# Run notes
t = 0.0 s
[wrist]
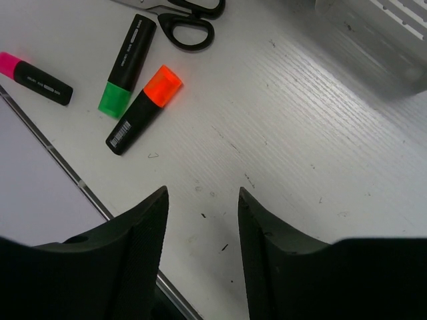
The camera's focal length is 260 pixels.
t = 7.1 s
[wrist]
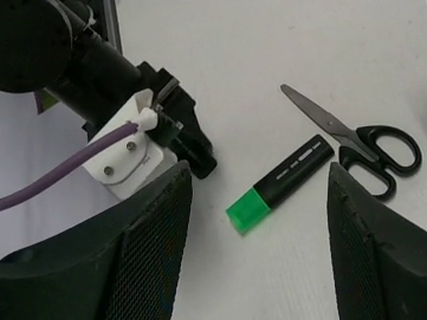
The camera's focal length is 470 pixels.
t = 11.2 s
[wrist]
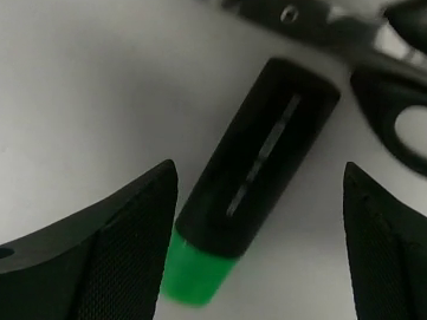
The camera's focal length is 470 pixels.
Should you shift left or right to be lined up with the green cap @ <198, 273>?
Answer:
left
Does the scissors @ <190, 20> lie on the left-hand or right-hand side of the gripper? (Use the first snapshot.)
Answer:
left
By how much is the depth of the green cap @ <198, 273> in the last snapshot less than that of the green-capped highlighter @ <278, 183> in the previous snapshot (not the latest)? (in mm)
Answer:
222
